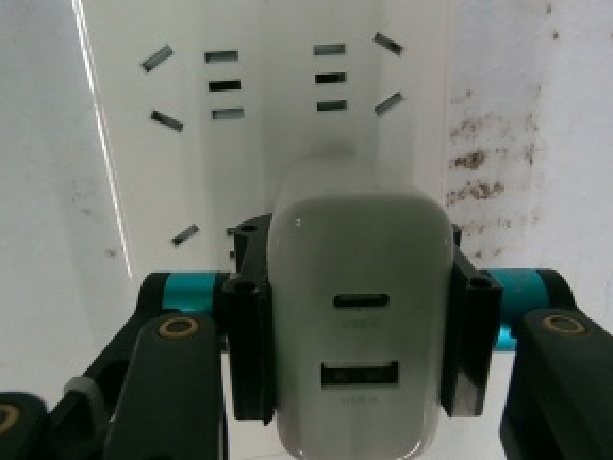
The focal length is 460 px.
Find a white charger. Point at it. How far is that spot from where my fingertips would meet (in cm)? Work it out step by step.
Where the fingertips would meet: pixel (333, 282), depth ≈ 11.2 cm
White charger: pixel (358, 245), depth ≈ 7.8 cm
Forward = object depth − fingertip depth = 7.8 − 11.2 = -3.4 cm
Right of the fingertips ≈ 0.2 cm
Down from the fingertips ≈ -0.8 cm
Distance = √(forward² + right² + down²) = √((-3.4)² + 0.2² + (-0.8)²) = 3.5 cm
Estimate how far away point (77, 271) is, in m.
0.147
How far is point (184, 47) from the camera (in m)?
0.104
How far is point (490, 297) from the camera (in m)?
0.080
